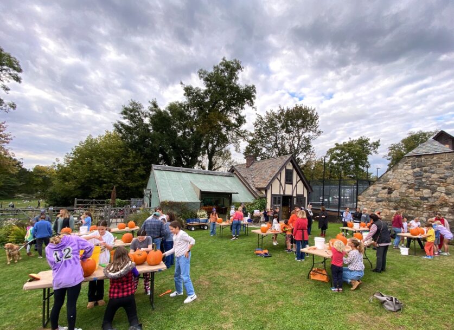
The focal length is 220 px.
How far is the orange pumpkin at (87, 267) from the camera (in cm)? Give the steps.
Opposite edges: (89, 258), (88, 276)
True size ≈ 34.1 cm
Apparent size = sqrt((89 - 88)^2 + (276 - 258)^2) = 18 px
Depth = focal length * true size / apparent size = 220 * 34.1 / 18 = 416.8 cm
